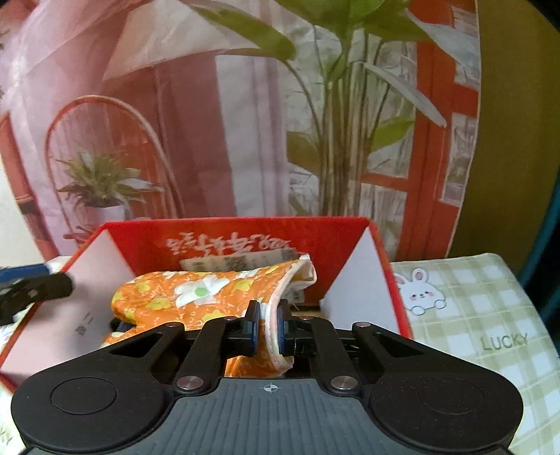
Is point (139, 92) in front of point (119, 277), as seen from the camera?
A. Yes B. No
Answer:
B
Is point (87, 326) in front of point (370, 159), as seen from the camera?
A. Yes B. No
Answer:
A
Is point (106, 99) in front of point (94, 190), as seen from the camera?
A. Yes B. No
Answer:
A
Need depth of point (77, 172) from the camera.
A. 32.4 cm B. 22.5 cm C. 15.6 cm D. 46.7 cm
Answer:
D
What's the length of the vector from point (106, 99) to point (94, 190)?
A. 12.4 cm B. 21.8 cm C. 4.0 cm D. 7.0 cm
Answer:
B
Taking depth into account, what's the distance between point (119, 277) and point (77, 172)?
A. 17.1 cm B. 37.5 cm
Answer:
B
